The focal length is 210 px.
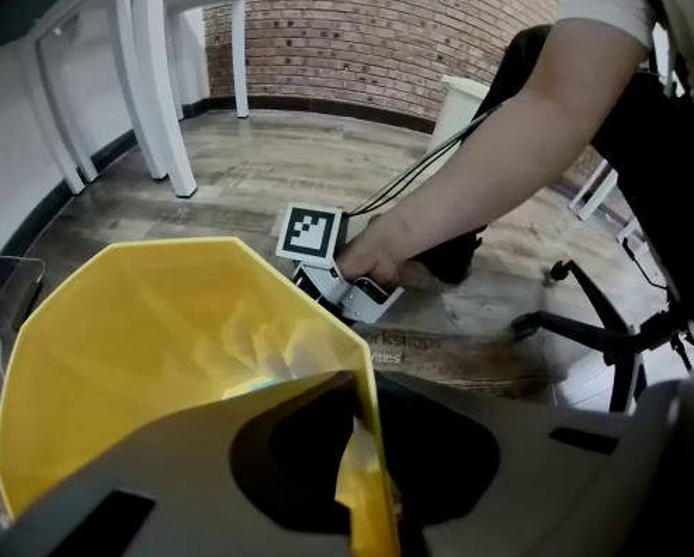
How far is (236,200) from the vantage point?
22.27 inches

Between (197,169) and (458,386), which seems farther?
(197,169)

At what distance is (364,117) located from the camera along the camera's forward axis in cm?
116.3

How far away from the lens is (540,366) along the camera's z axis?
376 mm

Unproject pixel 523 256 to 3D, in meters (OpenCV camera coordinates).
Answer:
(0.605, -0.071, 0.596)

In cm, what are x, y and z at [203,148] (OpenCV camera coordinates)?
(-64.6, -57.1, 75.0)

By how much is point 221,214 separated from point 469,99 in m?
0.923

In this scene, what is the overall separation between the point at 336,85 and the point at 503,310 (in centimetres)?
146.3

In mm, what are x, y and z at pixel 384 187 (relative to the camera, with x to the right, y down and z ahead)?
(130, -320, 702)

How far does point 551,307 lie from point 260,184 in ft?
3.245

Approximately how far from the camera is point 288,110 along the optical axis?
114.0cm

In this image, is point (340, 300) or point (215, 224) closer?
point (340, 300)

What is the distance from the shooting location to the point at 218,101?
106.0cm

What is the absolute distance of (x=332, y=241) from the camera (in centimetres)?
21.9

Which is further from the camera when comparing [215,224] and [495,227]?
[495,227]

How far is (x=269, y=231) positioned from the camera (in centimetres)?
51.0

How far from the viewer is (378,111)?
3.705 feet

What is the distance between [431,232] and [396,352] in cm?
23.4

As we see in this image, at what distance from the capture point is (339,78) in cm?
98.4

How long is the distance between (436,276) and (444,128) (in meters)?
0.675

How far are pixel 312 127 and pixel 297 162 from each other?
1.482 feet

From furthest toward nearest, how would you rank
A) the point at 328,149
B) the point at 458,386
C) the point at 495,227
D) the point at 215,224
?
the point at 328,149
the point at 495,227
the point at 215,224
the point at 458,386

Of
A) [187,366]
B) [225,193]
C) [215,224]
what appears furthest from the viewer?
[225,193]
